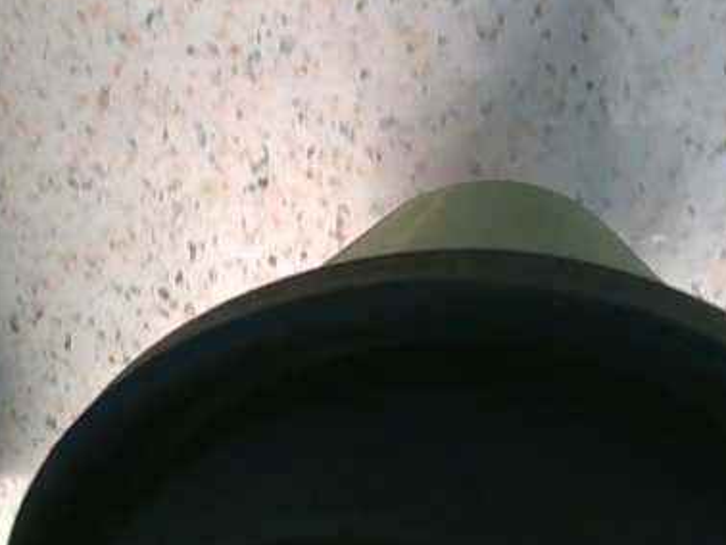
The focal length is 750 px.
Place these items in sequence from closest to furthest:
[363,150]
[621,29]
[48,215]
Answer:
[621,29] < [363,150] < [48,215]

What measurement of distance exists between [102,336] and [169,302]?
0.079 feet

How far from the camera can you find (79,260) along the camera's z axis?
0.214 meters

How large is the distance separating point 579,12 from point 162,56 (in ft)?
0.327

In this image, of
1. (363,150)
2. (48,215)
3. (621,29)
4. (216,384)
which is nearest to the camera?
(216,384)

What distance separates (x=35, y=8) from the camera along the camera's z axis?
7.70 inches

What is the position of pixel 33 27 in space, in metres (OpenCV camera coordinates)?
(-0.080, -0.059, 0.197)

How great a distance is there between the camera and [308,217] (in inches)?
7.74

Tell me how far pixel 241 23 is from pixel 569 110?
0.080 meters

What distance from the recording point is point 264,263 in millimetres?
203

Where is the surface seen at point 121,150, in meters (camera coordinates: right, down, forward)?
(-0.061, -0.031, 0.202)

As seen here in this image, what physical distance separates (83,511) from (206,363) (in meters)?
0.022

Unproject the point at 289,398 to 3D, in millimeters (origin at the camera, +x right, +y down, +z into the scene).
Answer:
(-6, 10, 63)

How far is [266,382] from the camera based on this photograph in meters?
0.065

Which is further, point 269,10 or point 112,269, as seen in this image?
point 112,269

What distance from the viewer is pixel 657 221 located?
0.178 meters

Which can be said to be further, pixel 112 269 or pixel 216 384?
pixel 112 269

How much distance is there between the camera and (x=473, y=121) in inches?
7.11

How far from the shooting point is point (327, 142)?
0.190 metres

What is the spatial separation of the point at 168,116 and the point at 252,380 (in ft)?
0.477

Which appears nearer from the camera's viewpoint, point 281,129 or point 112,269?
point 281,129

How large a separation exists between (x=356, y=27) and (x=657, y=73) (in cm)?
7.0

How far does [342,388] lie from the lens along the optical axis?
2.40 inches
